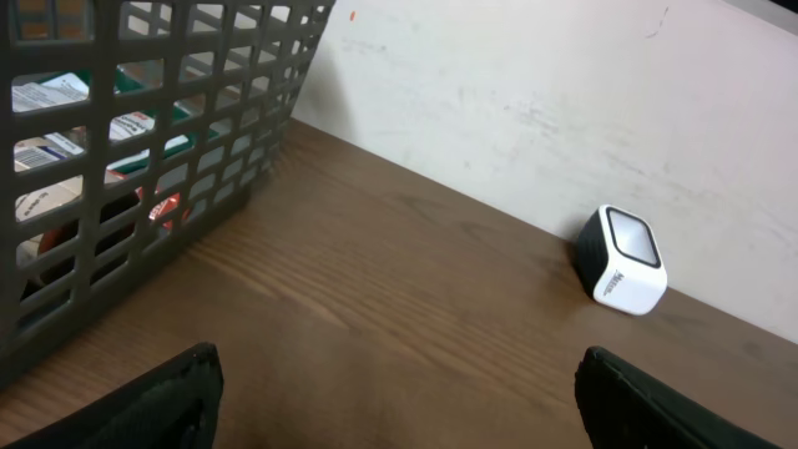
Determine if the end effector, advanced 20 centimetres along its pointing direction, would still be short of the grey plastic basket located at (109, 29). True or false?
False
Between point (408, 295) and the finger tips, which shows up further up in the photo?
In the photo, point (408, 295) appears further up.
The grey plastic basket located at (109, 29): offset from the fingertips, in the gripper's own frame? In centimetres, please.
Go 9.8 centimetres left, 7.2 centimetres up and 8.0 centimetres forward.
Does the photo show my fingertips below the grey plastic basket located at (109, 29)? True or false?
True.
